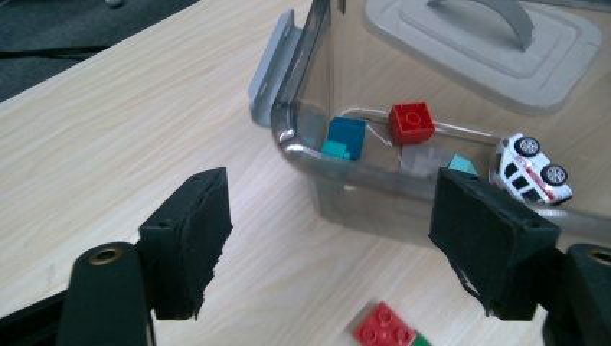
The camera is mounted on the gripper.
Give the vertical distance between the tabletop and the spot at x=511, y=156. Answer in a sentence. It's 4.1 cm up.
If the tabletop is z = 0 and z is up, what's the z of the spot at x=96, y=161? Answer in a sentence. Its height is 0.0 cm.
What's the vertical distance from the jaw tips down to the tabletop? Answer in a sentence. I'd estimate 15.6 cm.
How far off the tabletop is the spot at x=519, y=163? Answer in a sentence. Its height is 4.2 cm.
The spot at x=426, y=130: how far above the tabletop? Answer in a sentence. Its height is 2.6 cm.
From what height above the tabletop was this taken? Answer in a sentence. The camera is at 26.1 cm.
